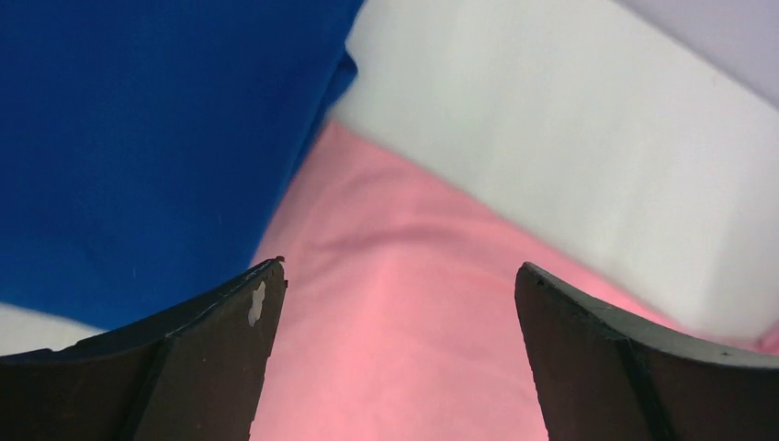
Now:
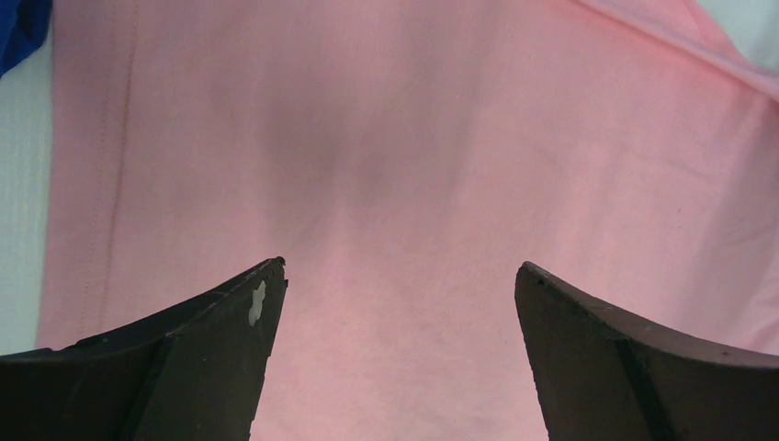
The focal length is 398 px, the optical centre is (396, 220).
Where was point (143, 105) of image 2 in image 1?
hidden
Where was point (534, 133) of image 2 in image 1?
[519, 379]
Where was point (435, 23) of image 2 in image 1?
[452, 309]
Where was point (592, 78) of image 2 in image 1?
hidden
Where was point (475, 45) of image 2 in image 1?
[478, 322]
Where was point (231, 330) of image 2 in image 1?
on the gripper
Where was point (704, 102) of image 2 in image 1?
hidden
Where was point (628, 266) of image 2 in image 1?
out of view
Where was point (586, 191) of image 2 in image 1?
hidden
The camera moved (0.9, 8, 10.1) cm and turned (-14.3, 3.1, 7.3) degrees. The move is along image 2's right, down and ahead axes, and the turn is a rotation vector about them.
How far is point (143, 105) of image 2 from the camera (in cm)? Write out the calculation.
Same point in image 1: hidden, so can't triangulate
Estimated depth ≈ 15.5 cm
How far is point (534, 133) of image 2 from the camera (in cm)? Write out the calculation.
Same point in image 1: (519, 379)
Lens distortion: small
Without the rotation = (519, 379) rotated by (14.3, -3.1, -7.3) degrees = (501, 257)
Parallax in y = 257 - 133 = 124 px
Pixels from centre = 257 - 220 = 37 px
Depth = (focal length × move down - pixels from centre × move ahead) / parallax = (398 × 8 - 37 × 10.1) / 124 = (3184 - 373.7) / 124 = 2810.3 / 124 = 22.7 cm
